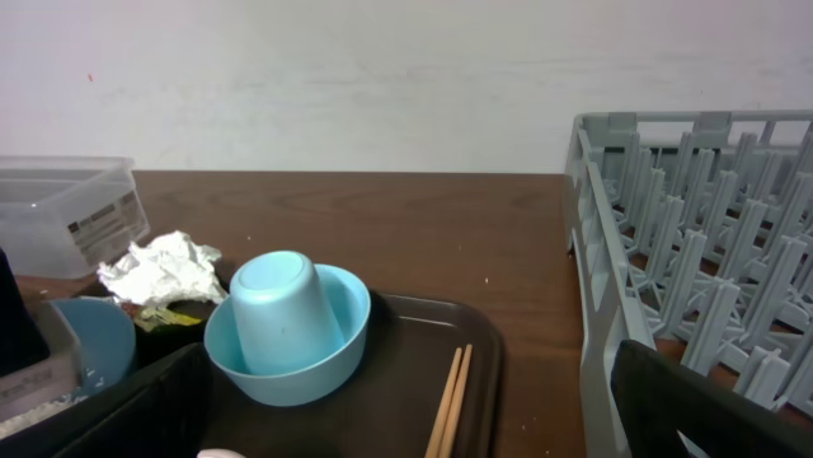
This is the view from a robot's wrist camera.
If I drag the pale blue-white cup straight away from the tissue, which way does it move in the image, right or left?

Right

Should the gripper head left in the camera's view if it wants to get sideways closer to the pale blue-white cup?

Yes

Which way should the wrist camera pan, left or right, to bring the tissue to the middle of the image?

Left

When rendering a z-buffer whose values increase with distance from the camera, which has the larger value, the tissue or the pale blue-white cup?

The tissue

